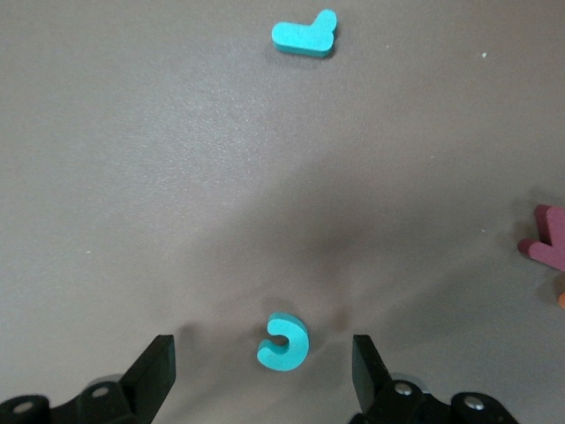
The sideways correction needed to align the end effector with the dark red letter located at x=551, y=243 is five inches to the right.
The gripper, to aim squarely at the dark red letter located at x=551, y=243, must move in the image up.
